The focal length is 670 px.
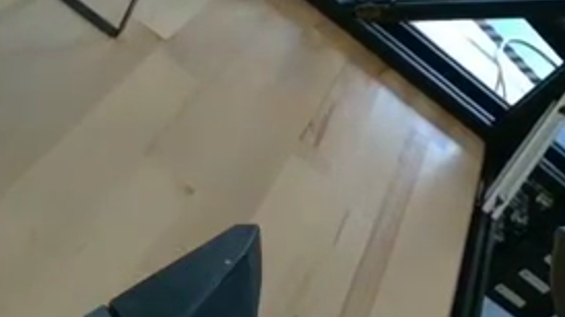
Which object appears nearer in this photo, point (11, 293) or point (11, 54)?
point (11, 293)

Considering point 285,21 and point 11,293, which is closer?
point 11,293

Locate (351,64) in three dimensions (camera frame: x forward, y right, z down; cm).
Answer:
(69.5, 7.4, -9.9)

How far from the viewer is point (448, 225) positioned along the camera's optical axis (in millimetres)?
630

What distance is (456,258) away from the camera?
1.994ft

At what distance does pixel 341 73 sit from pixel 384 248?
20.0 centimetres

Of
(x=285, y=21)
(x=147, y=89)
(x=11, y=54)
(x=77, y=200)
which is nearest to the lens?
(x=77, y=200)

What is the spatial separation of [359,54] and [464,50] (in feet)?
0.569

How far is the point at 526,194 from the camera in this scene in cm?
76.7

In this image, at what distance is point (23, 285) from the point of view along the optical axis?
1.312 feet

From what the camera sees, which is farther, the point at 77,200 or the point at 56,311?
the point at 77,200

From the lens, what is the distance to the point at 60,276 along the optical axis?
41.3cm

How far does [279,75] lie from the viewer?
24.62 inches

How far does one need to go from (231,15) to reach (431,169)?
249 millimetres

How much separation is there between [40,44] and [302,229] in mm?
241

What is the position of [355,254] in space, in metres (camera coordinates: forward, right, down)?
(0.546, 0.061, 0.078)

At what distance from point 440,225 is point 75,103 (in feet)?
1.116

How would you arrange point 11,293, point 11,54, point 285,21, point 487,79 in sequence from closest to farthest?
point 11,293
point 11,54
point 285,21
point 487,79

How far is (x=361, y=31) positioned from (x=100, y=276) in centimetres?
41.6

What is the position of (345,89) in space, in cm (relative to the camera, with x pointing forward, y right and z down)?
(66.7, 6.4, -7.0)

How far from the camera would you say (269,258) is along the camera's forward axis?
499 millimetres

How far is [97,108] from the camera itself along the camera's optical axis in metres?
0.497

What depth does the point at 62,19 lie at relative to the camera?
0.528 meters
